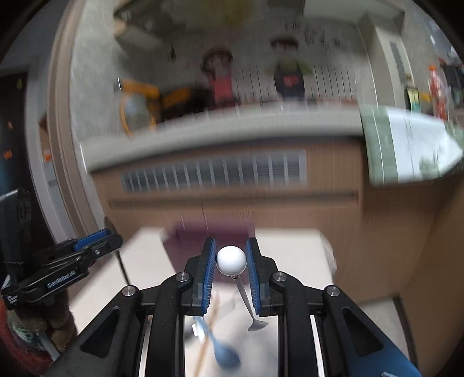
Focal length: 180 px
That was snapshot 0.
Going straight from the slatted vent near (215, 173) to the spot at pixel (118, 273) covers 397 millimetres.
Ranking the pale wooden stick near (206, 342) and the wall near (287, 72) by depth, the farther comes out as the wall.
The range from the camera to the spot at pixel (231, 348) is 208 millimetres.
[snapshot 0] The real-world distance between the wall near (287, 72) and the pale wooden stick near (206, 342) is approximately 1109 millimetres.
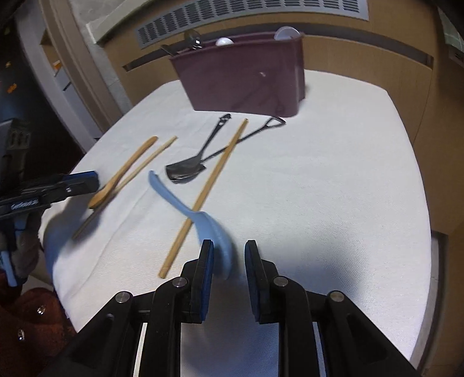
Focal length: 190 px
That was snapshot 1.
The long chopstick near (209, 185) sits 182 millimetres from the camera.
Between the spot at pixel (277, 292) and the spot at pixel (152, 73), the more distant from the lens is the spot at pixel (152, 73).
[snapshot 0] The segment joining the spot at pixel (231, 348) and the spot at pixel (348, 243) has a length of 440 millimetres.
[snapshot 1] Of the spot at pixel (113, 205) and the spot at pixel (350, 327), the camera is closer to the spot at pixel (350, 327).
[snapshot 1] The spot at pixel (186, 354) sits 90 millimetres from the camera.
